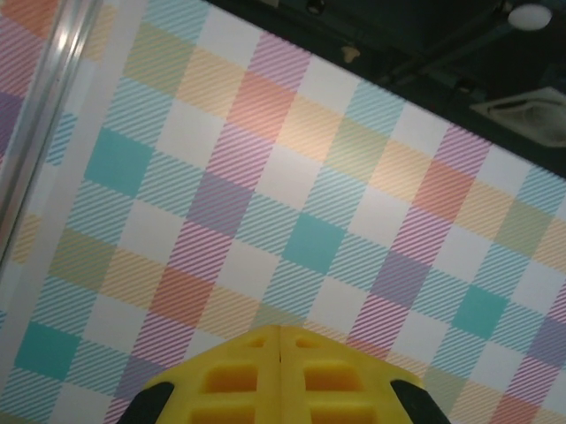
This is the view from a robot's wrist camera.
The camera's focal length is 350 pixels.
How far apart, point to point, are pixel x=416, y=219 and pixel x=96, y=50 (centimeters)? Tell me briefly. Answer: ~58.6 cm
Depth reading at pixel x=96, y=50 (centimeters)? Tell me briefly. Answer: Depth: 52.1 cm.
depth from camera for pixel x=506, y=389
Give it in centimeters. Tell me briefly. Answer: 67.8 cm, roughly.
